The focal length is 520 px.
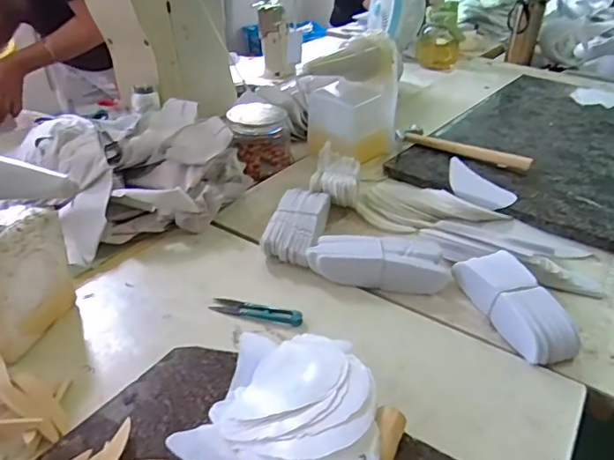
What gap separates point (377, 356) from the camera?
516mm

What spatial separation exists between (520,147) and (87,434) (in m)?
0.815

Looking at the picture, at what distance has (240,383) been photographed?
1.468 ft

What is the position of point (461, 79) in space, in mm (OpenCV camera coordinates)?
(356, -346, 1201)

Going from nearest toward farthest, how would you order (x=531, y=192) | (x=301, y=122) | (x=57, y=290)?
(x=57, y=290)
(x=531, y=192)
(x=301, y=122)

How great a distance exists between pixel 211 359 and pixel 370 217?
1.135 feet

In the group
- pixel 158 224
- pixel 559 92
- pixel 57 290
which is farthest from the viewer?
pixel 559 92

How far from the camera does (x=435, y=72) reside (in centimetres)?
137.0

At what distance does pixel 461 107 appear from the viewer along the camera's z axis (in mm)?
1151

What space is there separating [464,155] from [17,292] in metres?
0.693

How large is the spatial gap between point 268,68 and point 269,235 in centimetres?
73.8

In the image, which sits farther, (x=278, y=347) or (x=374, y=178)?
(x=374, y=178)

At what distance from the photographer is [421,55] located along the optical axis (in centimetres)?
143.0

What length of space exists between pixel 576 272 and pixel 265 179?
481 millimetres

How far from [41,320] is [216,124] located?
1.120 ft

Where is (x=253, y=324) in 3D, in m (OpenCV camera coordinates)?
(-0.056, 0.099, 0.547)

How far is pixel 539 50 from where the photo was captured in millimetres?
1423

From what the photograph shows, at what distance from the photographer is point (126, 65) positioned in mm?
935

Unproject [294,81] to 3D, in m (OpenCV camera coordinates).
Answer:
(-0.024, -0.278, 0.977)

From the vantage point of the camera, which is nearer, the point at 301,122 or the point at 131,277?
the point at 131,277

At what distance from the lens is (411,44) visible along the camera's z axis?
146.4 centimetres

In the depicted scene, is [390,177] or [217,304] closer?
[217,304]

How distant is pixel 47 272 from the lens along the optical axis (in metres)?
0.505
